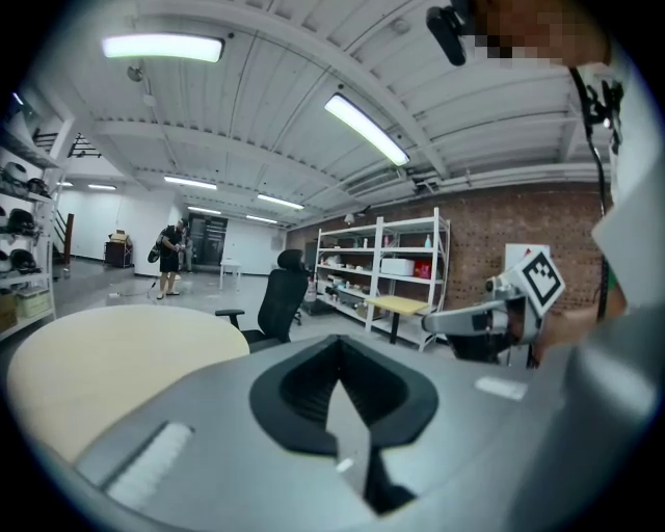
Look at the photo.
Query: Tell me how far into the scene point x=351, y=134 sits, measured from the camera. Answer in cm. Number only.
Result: 175.5
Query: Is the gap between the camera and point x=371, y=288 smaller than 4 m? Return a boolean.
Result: True
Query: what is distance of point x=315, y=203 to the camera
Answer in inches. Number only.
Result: 175.9
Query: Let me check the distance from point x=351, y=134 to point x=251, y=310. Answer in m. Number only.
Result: 3.400
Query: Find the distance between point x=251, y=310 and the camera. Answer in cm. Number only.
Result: 280.3
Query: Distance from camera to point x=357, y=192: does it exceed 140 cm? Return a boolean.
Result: True
